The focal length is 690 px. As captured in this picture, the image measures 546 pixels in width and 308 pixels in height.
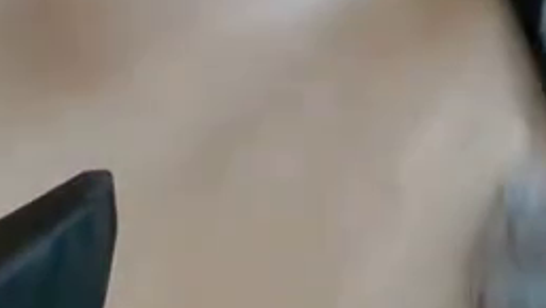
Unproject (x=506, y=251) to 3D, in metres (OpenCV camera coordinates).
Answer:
(0.166, 0.069, 0.503)

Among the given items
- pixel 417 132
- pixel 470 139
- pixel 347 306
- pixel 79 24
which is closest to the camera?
pixel 79 24

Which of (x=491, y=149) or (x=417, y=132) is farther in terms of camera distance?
(x=491, y=149)

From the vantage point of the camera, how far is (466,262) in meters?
0.482

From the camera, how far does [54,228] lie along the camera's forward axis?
0.278 ft

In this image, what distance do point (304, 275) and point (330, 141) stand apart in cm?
7.7

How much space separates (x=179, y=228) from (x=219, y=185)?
3.1 cm

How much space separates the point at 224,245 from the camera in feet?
1.070

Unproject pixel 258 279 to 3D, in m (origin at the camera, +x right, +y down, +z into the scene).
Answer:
(-0.007, 0.059, 0.340)

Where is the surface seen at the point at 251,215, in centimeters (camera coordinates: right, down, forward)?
(-1.0, 2.9, 34.1)

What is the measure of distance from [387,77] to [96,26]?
215 millimetres

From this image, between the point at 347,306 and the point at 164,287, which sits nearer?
the point at 164,287

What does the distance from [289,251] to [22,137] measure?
153 mm

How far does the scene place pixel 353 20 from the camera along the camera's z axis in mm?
425

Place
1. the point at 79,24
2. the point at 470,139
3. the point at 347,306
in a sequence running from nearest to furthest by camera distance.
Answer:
the point at 79,24
the point at 347,306
the point at 470,139

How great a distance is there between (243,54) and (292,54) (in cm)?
3.8

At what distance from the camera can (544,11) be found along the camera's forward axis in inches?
23.07

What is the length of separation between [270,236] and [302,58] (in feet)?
0.335

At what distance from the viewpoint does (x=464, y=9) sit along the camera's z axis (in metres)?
0.537

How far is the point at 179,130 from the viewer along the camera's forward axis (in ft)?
1.031

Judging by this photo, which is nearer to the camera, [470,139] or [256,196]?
[256,196]

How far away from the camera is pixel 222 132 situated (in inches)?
13.11

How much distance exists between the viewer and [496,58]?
1.851 feet
